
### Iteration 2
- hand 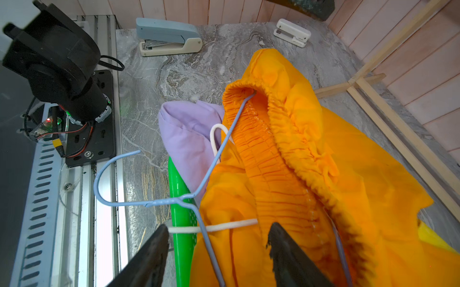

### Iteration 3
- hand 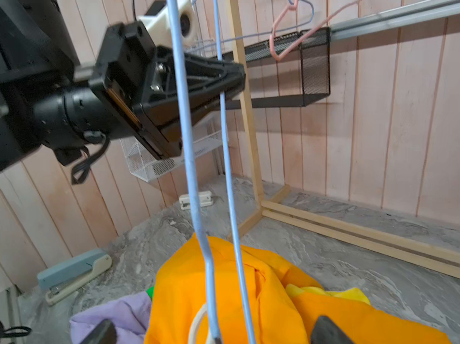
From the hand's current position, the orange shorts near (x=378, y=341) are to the right.
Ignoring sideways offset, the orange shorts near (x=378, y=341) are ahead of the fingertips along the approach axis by 8.3 cm.
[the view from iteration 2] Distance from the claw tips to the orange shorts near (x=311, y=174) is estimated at 9.4 cm.
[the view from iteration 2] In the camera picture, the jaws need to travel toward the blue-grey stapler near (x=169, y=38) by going up.
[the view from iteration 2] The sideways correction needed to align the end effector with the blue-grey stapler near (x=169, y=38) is 12.4 cm left.
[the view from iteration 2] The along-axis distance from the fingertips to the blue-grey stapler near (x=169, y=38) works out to 37.5 cm.
